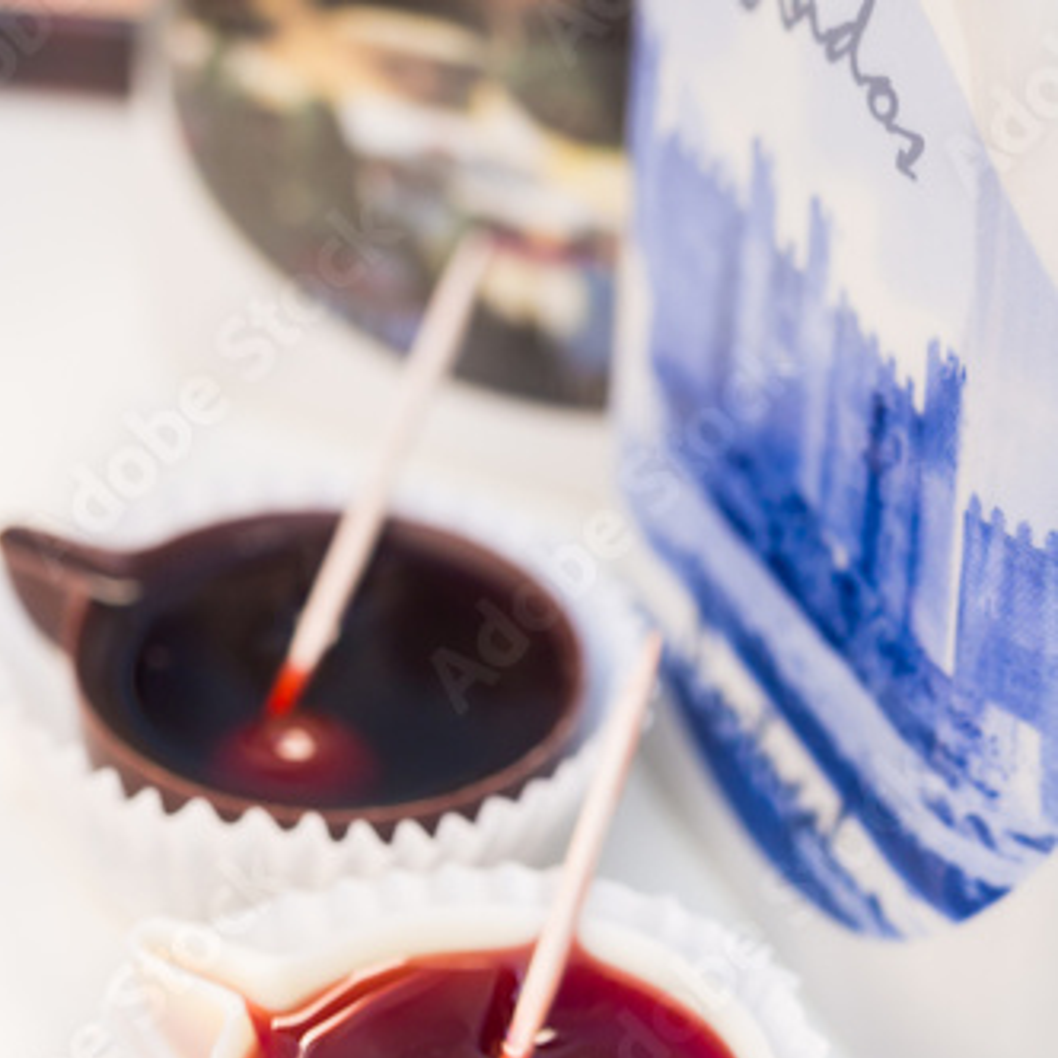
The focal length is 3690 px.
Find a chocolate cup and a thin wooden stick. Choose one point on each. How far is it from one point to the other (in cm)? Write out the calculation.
Chocolate cup: at (364, 651), depth ≈ 31.9 cm
Thin wooden stick: at (568, 900), depth ≈ 28.2 cm
Difference in the image plane ≈ 2.6 cm
Depth difference = 31.9 - 28.2 = 3.7 cm
Straight-line distance = sqrt(difference in the image plane^2 + depth difference^2) = sqrt(2.6^2 + 3.7^2) = 4.5 cm
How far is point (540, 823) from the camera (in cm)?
30.3
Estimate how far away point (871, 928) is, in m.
0.29
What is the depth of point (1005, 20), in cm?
25.2
